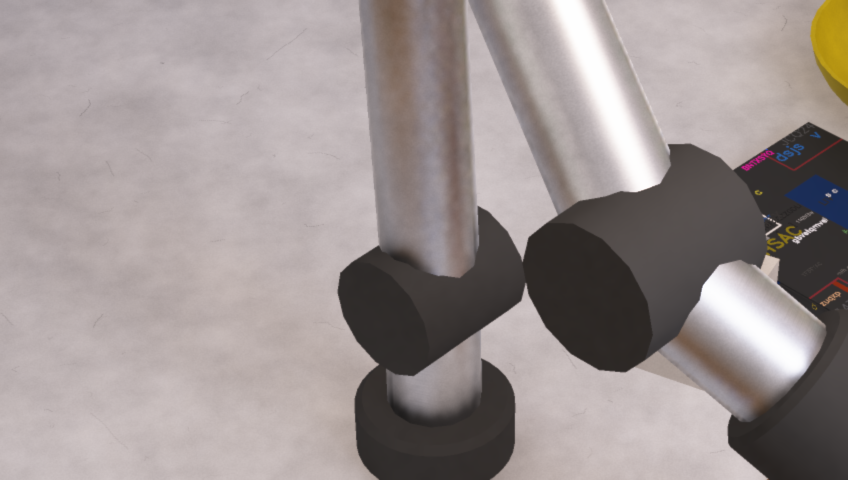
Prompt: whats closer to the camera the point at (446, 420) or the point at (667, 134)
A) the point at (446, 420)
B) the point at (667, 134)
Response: A)

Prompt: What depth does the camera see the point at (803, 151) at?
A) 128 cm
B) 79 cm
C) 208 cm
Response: A)

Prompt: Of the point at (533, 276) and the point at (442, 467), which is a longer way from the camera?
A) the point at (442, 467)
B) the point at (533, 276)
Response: A)

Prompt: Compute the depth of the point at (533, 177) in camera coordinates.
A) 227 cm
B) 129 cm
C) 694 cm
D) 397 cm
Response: B)

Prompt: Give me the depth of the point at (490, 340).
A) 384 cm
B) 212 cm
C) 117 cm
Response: C)

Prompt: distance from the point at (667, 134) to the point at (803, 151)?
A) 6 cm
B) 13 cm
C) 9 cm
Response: C)

